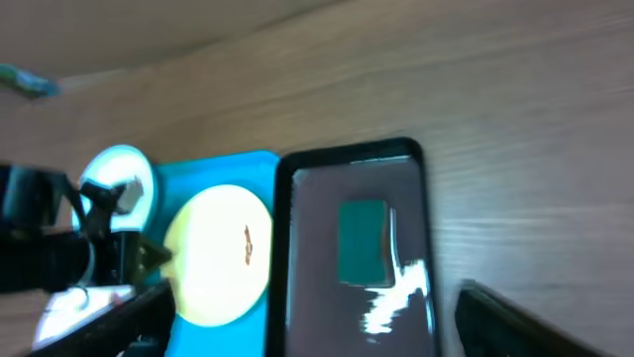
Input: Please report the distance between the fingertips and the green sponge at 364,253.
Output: around 10.4in
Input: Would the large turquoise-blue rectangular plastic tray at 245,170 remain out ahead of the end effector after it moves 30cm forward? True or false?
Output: true
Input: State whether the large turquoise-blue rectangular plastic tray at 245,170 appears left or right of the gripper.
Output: left
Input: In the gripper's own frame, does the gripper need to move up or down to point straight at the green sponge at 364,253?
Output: down
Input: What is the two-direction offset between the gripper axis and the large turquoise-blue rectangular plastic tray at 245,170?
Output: 4.2in to the left, then 4.8in down
